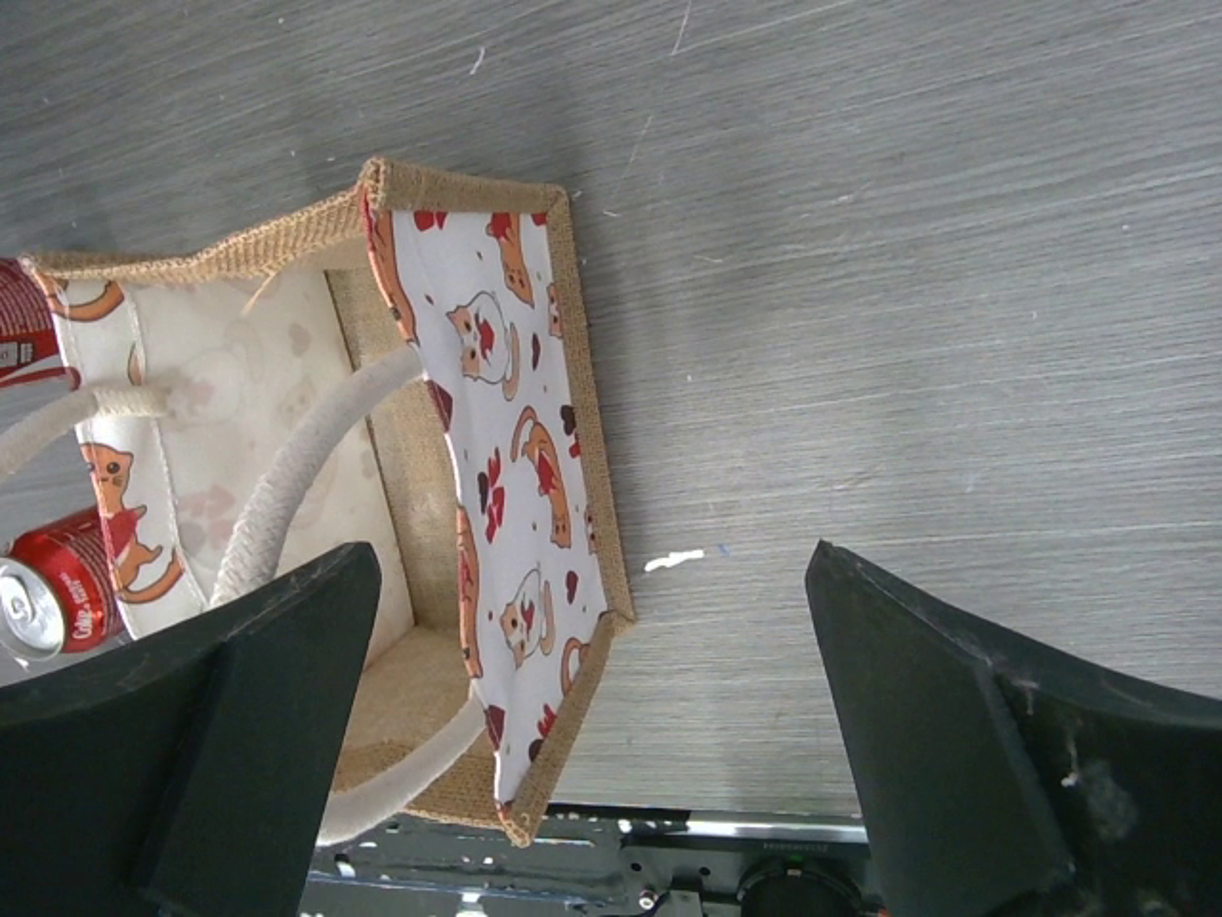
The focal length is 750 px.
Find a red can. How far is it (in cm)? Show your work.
Location: (58, 593)
Endpoints: (40, 530), (65, 652)
Span in pixels = √((65 - 40)² + (652 - 530)²) = 125 px
Physical span ≈ 5.9 cm
Distance = focal length · physical span / span in pixels = 750 · 5.9 / 125 = 35.4 cm
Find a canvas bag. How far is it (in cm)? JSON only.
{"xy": [468, 258], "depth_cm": 25.6}
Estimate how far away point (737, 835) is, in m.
0.412
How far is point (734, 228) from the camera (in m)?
0.322
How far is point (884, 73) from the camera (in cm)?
28.9
